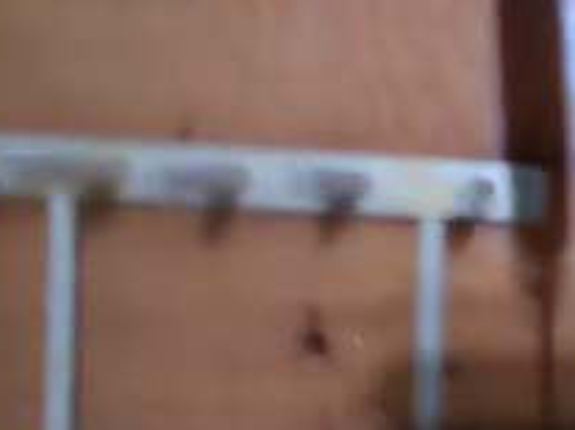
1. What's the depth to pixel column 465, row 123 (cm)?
44.2 cm
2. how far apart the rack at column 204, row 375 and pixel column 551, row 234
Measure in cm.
13.6 cm
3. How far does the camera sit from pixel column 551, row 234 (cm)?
43.6 cm
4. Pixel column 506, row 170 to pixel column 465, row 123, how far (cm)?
2.8 cm
